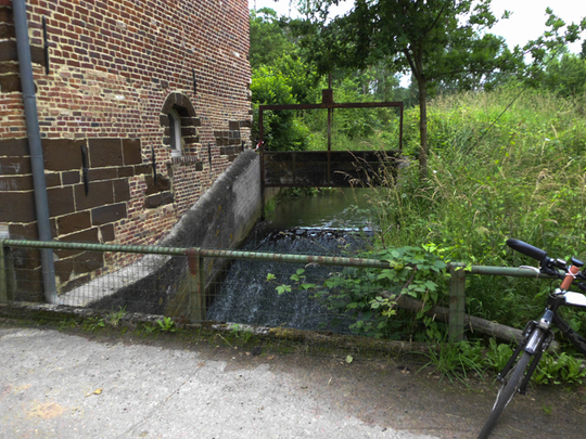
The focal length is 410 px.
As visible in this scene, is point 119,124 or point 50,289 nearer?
point 50,289

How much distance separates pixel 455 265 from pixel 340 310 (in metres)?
1.32

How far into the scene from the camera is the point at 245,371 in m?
3.14

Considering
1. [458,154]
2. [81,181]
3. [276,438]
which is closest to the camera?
[276,438]

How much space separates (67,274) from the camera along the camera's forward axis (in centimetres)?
523

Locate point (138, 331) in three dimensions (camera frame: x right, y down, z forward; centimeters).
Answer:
(-141, 102, 377)

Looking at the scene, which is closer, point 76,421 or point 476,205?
point 76,421

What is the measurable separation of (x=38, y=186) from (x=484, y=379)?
15.9 feet

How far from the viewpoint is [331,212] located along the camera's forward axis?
1519 centimetres

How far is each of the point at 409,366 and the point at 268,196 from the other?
41.1ft

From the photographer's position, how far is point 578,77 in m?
18.3

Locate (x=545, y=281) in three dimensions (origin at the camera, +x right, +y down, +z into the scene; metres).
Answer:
(2.08, 0.51, 3.32)

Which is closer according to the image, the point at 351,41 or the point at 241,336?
the point at 241,336

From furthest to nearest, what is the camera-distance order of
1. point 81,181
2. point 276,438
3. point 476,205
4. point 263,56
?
point 263,56
point 81,181
point 476,205
point 276,438

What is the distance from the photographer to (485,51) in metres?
7.08

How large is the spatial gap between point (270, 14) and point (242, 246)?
3350 cm

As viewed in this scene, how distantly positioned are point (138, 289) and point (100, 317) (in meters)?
1.65

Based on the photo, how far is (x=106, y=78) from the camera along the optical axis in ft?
19.3

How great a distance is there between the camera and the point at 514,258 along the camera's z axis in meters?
3.67

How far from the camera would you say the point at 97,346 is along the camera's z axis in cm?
357

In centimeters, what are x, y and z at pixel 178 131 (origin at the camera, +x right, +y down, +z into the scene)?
(-241, -186, 860)

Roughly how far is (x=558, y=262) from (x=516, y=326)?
1345 mm

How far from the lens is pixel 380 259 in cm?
335
